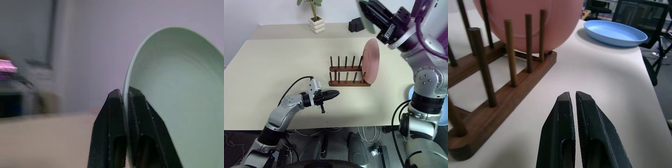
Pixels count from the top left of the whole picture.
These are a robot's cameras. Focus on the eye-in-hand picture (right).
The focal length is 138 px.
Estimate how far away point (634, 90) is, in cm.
23.5
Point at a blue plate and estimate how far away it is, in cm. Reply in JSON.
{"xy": [613, 32], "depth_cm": 46.4}
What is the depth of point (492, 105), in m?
0.141
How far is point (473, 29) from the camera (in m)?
0.103
